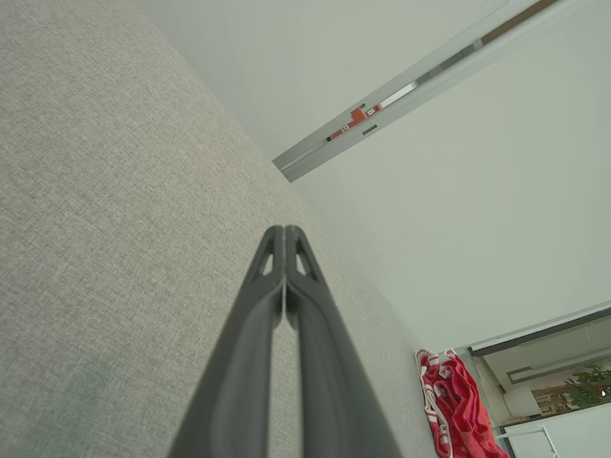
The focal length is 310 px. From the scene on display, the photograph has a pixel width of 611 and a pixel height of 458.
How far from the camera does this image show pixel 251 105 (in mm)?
690

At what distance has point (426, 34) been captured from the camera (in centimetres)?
61.3

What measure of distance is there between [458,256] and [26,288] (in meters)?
1.015

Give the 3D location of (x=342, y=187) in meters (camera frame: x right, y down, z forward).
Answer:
(0.093, -0.109, 0.817)

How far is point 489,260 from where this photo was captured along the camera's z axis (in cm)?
97.0

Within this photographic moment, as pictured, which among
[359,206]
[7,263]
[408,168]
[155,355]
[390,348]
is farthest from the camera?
[359,206]

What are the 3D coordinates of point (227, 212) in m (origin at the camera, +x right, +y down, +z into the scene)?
(-0.069, -0.015, 0.272)

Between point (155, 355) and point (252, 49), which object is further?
point (252, 49)

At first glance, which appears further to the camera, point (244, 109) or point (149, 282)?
point (244, 109)

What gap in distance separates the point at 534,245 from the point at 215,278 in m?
1.004

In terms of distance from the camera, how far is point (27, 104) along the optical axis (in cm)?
15.5

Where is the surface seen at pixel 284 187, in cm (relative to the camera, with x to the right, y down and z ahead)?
(-3.0, -5.7, 42.7)

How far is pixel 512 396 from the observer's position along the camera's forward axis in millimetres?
3953

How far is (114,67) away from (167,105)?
0.170 feet

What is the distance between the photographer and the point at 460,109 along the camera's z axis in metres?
0.699

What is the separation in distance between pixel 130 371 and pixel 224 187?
17.7 cm

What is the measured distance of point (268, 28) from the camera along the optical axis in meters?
0.598

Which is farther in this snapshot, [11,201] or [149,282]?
[149,282]

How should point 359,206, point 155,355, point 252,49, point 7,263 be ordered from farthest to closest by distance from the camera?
1. point 359,206
2. point 252,49
3. point 155,355
4. point 7,263

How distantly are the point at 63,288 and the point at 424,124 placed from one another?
74.5 cm

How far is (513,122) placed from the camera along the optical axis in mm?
717

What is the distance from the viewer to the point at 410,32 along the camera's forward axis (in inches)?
24.03

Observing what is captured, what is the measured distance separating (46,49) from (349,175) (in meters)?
0.676
